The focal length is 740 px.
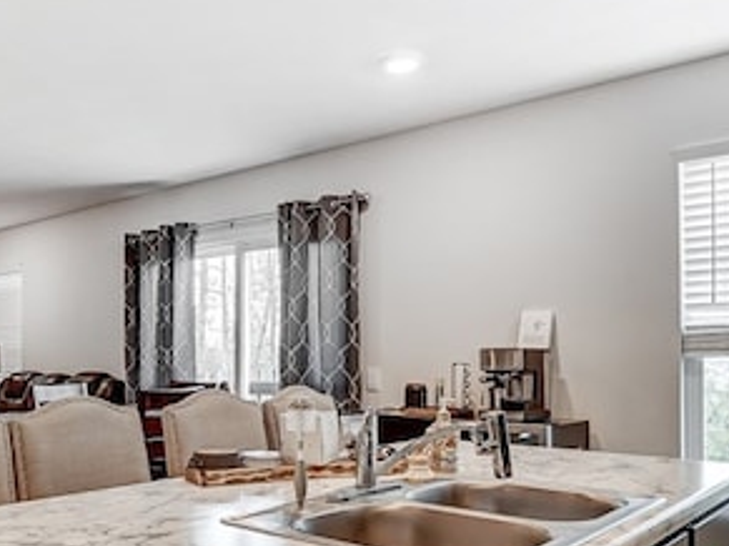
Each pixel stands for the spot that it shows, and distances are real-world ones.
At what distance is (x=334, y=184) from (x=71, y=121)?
60.3 inches

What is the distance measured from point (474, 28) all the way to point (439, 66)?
35 cm

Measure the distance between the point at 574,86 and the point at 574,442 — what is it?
163cm

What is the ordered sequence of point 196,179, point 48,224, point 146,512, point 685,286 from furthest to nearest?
point 48,224 > point 196,179 > point 685,286 > point 146,512

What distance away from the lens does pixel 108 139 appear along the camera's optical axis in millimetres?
4253

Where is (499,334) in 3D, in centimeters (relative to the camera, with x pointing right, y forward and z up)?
(65, 384, -32)

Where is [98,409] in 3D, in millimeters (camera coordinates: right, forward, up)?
(-798, 2105, -407)

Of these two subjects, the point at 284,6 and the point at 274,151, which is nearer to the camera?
the point at 284,6

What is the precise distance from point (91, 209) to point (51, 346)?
4.20ft

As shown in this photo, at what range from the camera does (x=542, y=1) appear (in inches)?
115

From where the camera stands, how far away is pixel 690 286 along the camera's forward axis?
3.44 m

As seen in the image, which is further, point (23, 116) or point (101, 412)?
point (23, 116)

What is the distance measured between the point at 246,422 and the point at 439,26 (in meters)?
1.68

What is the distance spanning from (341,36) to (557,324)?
165cm

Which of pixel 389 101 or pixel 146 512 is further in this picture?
pixel 389 101

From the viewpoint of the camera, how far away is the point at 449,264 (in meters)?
4.02

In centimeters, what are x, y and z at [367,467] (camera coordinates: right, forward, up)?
(0, 168, -45)

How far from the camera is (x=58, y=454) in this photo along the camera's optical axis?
1.92 m

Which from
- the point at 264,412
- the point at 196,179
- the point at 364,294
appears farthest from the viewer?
the point at 196,179

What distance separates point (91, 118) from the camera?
390cm

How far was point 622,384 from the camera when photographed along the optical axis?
350cm

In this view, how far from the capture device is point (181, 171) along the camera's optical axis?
5.01 meters

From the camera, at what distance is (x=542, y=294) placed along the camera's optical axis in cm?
374
